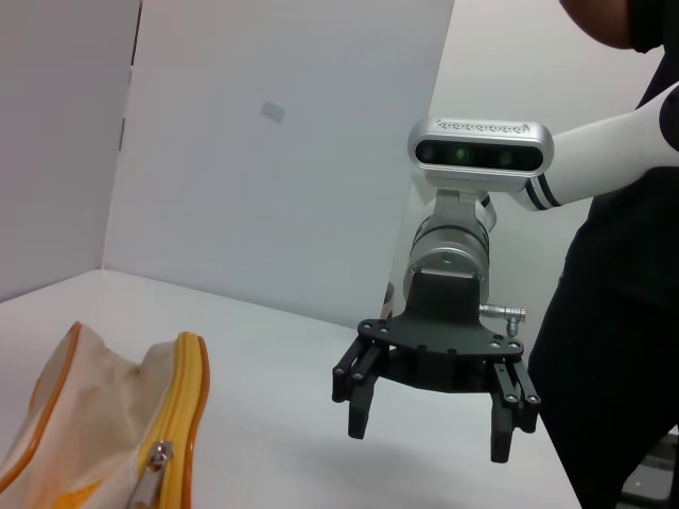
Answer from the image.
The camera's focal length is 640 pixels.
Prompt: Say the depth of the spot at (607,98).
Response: 152.3 centimetres.

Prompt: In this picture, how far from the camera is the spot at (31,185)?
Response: 73.8 centimetres.

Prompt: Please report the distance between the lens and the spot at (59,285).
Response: 81.0 centimetres.

